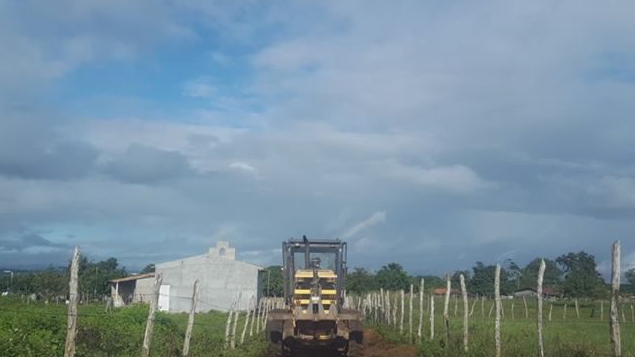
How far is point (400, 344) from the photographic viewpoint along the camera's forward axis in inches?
932

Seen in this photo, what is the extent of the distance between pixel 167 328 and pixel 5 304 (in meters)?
11.0

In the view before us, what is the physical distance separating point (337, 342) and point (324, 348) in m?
2.24

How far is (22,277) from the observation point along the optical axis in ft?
191

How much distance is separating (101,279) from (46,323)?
54604 millimetres

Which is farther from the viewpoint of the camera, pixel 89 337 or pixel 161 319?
pixel 161 319

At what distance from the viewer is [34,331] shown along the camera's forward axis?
12138 mm

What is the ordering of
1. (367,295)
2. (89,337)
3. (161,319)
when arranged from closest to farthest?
1. (89,337)
2. (161,319)
3. (367,295)

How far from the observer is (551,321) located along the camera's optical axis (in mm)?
33146

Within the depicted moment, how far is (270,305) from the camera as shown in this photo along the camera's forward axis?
123 feet

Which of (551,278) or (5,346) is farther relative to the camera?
(551,278)

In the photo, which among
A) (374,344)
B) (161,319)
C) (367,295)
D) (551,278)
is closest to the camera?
(161,319)

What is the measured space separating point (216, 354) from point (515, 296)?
47786mm

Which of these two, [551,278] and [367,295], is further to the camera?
[551,278]

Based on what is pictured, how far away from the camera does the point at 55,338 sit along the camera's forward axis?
11.7 meters

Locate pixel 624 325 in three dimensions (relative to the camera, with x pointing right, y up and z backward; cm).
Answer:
(1398, -672, -3400)

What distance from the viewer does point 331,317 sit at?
23658 mm

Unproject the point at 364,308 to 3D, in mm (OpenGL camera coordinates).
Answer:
(2771, -7692, -43724)

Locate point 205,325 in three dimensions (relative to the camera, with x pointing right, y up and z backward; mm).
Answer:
(-4492, -5902, -29509)

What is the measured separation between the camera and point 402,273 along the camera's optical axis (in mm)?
72827

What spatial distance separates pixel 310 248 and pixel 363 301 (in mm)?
19300

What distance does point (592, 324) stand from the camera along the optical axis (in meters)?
31.0

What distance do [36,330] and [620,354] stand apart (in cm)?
906
